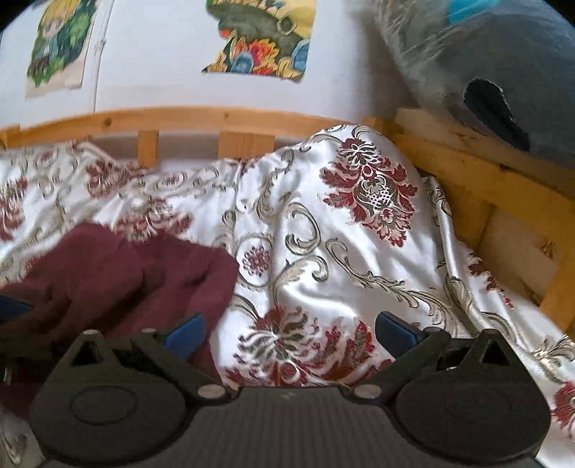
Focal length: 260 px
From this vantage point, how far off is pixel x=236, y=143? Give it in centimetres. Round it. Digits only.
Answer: 52
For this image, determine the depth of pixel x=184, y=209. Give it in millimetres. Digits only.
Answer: 361
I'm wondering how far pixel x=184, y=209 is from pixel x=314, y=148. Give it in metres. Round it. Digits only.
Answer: 0.22
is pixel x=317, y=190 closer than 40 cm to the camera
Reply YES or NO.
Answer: YES
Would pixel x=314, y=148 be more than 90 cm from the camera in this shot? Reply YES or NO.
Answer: NO
